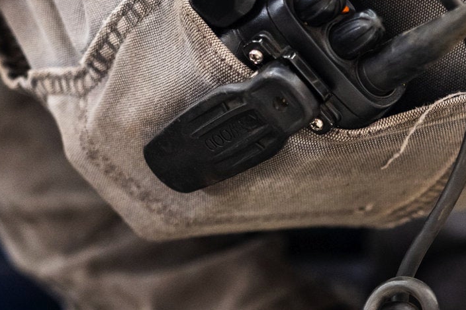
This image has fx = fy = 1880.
How far back from the lens is the pants pocket seen at x=196, y=64?
A) 0.695 m
B) 0.402 m
C) 2.077 m
D) 1.201 m
=> A) 0.695 m
What would the pants pocket seen at x=196, y=64 measure tip to tip?
A) 0.182 m
B) 0.386 m
=> A) 0.182 m
